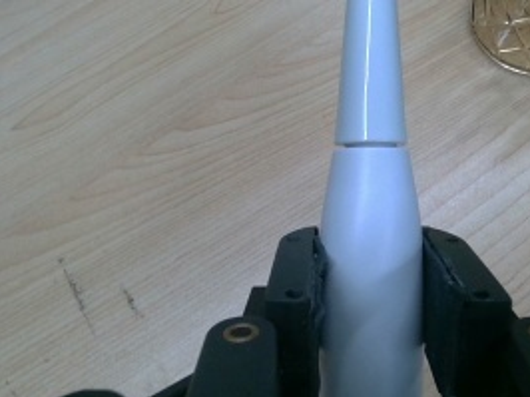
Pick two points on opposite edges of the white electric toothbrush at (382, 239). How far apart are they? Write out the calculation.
Physical span ≈ 2.1 cm
Edge pixels: (321, 239), (419, 239)
Span in pixels = 419 - 321 = 98 px
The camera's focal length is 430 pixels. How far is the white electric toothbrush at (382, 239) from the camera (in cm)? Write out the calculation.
Depth = focal length * physical span / span in pixels = 430 * 2.1 / 98 = 9.2 cm
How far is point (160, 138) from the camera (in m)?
0.223
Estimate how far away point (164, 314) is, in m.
0.198
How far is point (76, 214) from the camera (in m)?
0.213
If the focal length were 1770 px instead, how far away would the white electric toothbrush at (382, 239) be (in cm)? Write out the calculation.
Depth = focal length * physical span / span in pixels = 1770 * 2.1 / 98 = 37.9 cm
